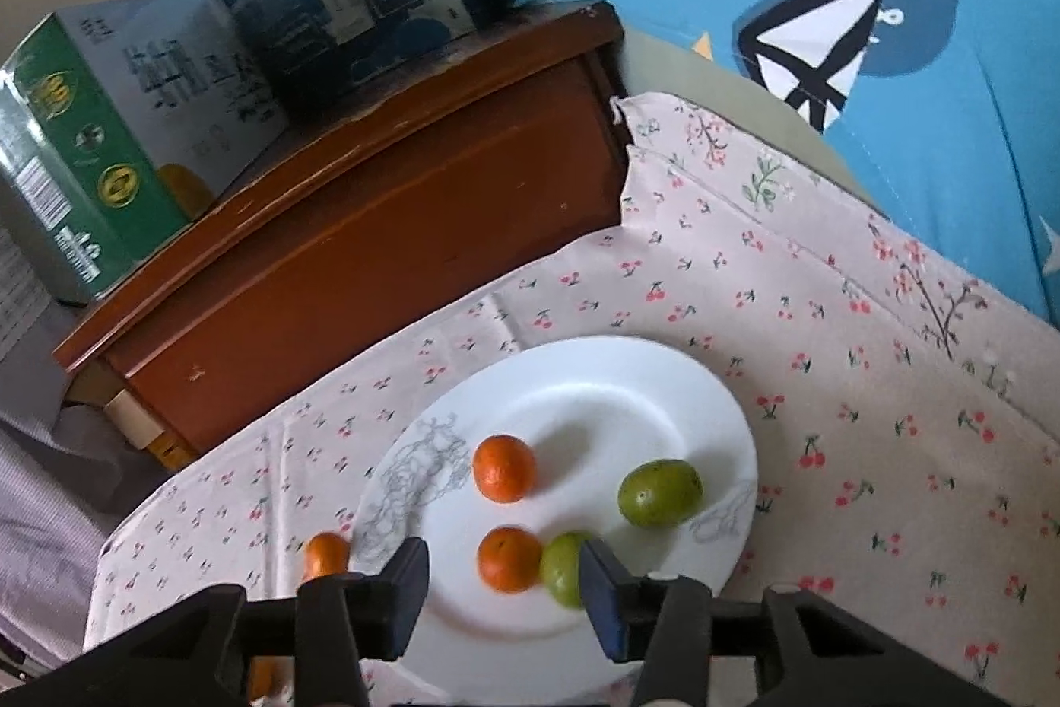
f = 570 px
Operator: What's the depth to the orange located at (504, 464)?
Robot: 0.258 metres
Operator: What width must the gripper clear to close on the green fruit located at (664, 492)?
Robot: 0.036 metres
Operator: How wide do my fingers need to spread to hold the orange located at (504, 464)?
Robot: 0.029 metres
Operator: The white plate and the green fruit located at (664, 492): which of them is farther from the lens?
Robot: the white plate
